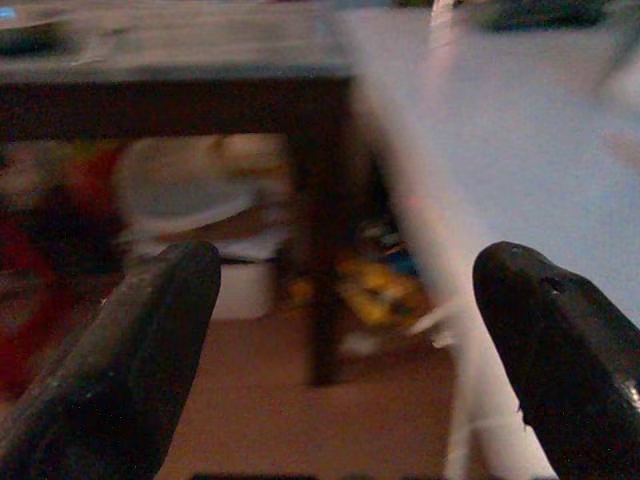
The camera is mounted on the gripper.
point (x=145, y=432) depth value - 0.06m
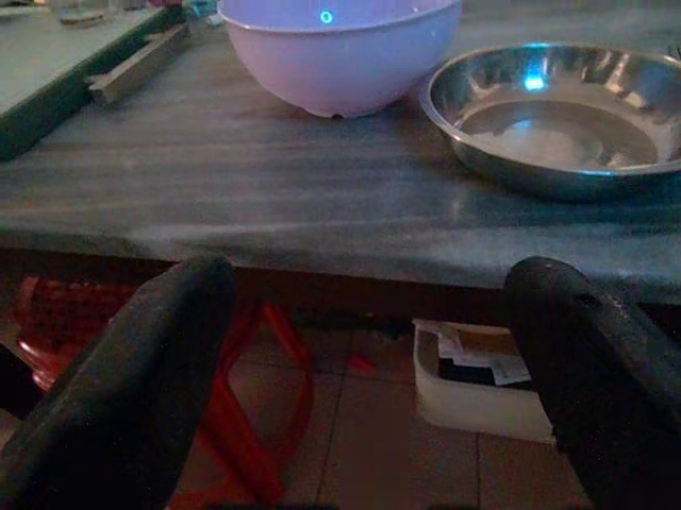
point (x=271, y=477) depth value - 0.69m
